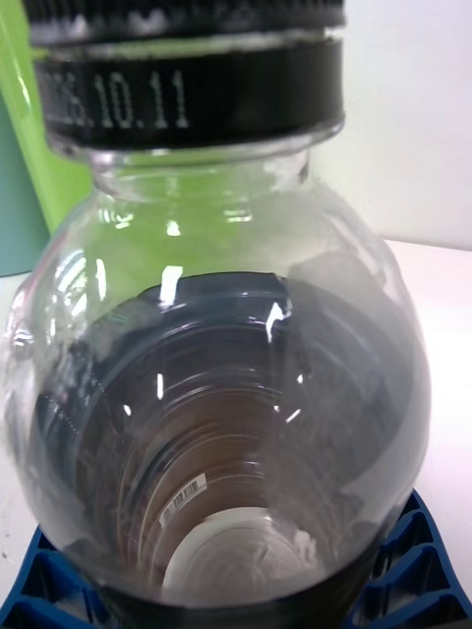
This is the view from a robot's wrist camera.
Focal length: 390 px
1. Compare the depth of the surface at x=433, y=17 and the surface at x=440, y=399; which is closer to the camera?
the surface at x=440, y=399
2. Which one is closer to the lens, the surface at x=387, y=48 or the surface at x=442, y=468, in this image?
the surface at x=442, y=468
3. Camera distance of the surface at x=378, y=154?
346 mm
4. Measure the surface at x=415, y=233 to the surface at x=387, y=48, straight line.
166 mm
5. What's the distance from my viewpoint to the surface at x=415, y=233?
386 mm
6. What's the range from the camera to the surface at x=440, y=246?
393 mm
